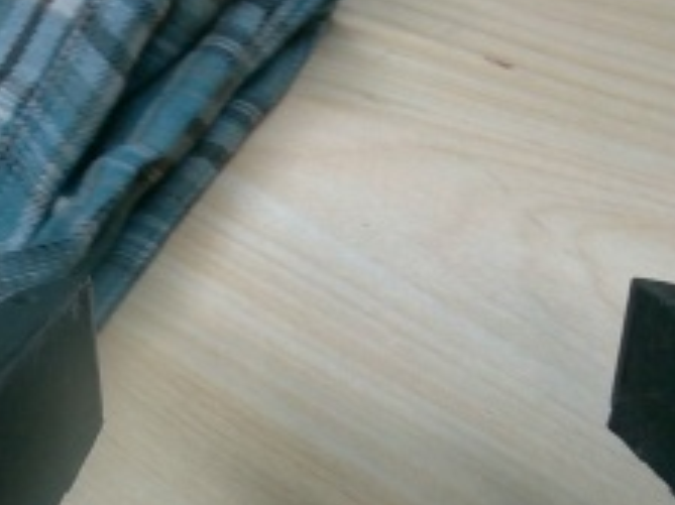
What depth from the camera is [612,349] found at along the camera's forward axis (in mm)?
135

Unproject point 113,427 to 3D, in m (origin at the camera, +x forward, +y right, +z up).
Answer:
(0.135, -0.047, -0.037)

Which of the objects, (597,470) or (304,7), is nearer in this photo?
(597,470)

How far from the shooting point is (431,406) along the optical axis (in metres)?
0.13

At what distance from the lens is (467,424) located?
0.13 m

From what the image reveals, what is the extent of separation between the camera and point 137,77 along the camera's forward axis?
15.8 centimetres

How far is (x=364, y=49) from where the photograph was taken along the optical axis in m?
0.18

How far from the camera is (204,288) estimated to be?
150mm

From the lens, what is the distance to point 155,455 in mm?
132

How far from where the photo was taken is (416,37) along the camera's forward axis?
182 mm

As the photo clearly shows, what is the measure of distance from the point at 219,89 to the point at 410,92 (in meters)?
0.05

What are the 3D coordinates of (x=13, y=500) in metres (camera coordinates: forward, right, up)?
(0.065, -0.034, -0.026)

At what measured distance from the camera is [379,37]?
0.18 m

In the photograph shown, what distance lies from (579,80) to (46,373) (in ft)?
0.47

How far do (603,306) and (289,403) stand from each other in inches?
2.68

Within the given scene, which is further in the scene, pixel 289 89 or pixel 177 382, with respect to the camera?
pixel 289 89

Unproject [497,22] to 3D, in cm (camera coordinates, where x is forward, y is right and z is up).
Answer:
(18.1, 4.3, 6.2)

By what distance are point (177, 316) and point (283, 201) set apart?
0.123ft

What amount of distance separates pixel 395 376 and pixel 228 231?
0.05 meters

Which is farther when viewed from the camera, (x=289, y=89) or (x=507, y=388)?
(x=289, y=89)

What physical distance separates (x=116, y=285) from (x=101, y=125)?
0.123 ft
